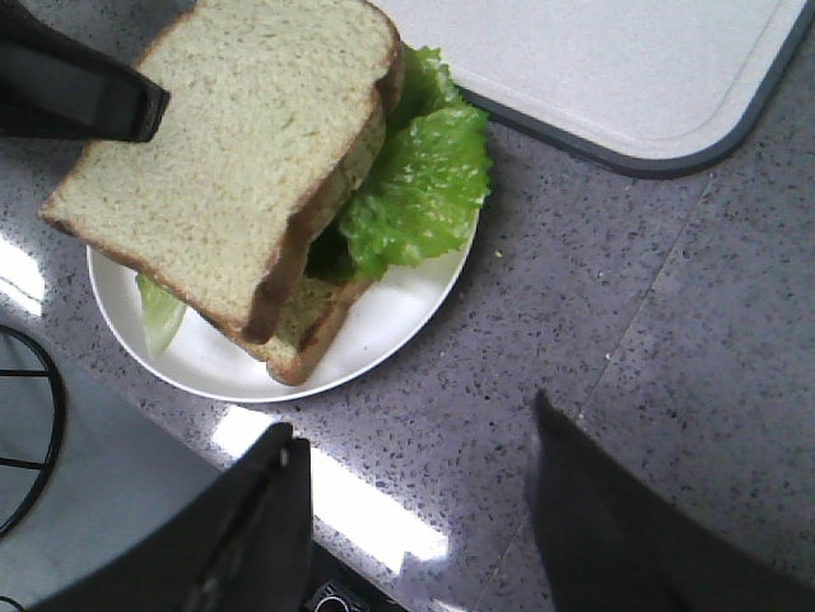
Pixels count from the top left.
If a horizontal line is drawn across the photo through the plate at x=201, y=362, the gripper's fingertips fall below it.
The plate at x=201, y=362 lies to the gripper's left.
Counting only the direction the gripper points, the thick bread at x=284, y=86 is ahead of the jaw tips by 160 mm.
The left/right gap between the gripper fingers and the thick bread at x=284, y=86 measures 51 mm to the left.
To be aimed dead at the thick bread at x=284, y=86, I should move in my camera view up.
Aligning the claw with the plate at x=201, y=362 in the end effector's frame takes 94 mm to the left and 57 mm down.
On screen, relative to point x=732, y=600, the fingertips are higher.
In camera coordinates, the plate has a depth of 279 mm.
